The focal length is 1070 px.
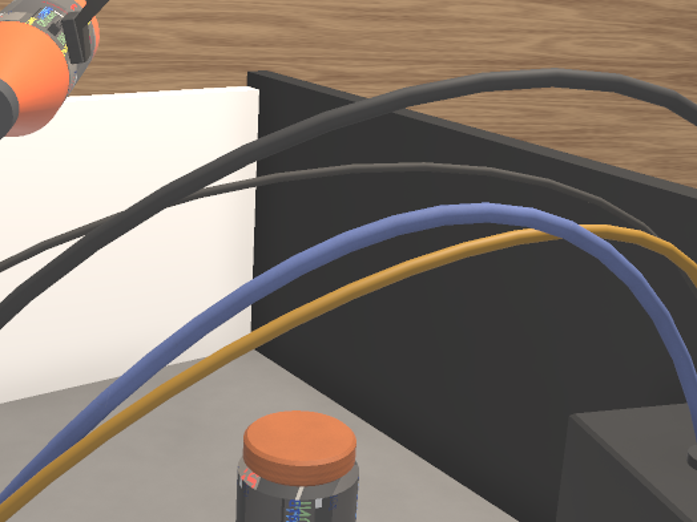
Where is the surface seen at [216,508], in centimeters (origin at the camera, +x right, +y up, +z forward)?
(-8.8, -16.4, 72.1)

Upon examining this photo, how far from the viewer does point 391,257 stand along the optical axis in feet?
2.61

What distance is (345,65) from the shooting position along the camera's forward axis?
2.92 m

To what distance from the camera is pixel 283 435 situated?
1.906ft

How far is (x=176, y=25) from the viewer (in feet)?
9.11

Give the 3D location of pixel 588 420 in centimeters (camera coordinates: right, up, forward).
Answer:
(12.4, -8.2, 55.8)

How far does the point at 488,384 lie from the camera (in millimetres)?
732

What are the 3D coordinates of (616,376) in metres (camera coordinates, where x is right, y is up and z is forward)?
(0.159, -0.068, 0.641)

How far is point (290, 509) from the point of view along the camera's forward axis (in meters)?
0.56

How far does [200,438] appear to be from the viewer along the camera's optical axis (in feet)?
2.66

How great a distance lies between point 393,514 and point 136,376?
36.9 centimetres

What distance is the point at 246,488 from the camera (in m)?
0.57

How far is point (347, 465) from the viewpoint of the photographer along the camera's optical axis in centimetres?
57.1
